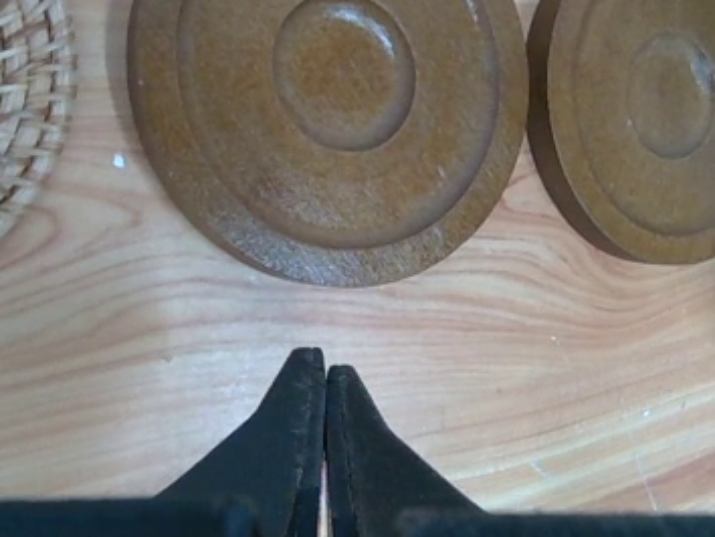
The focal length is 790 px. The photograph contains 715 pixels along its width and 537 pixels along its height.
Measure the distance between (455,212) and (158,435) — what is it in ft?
0.316

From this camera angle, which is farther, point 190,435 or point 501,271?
point 501,271

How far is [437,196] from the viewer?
21.3 cm

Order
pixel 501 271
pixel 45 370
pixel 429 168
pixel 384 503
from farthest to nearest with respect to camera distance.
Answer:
pixel 501 271 > pixel 429 168 > pixel 45 370 > pixel 384 503

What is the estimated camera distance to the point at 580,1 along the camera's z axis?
0.765ft

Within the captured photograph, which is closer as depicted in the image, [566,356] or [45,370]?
[45,370]

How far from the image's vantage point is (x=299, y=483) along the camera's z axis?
0.086m

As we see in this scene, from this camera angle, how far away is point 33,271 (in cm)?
17.7

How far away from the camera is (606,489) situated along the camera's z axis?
10.26 inches

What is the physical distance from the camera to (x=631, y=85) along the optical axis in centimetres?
24.8

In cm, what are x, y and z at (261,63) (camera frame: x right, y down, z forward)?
(-2.3, -5.0, 19.1)

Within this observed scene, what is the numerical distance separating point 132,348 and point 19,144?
5.4cm

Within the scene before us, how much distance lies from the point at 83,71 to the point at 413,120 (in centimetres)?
8.4

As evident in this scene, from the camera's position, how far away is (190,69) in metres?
0.182

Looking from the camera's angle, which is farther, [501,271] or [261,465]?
[501,271]

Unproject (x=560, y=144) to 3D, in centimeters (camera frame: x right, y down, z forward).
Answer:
(5.8, -3.6, 23.0)

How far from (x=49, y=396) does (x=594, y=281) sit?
0.167 m

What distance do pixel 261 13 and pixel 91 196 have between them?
6.0 cm

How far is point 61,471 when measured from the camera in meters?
0.181

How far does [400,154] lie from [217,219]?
53 millimetres

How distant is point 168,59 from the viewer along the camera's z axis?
0.583 ft

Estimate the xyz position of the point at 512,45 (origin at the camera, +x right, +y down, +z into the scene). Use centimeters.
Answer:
(4.3, -6.2, 22.0)

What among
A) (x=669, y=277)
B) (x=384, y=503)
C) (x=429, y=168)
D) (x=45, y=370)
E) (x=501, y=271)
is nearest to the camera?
(x=384, y=503)
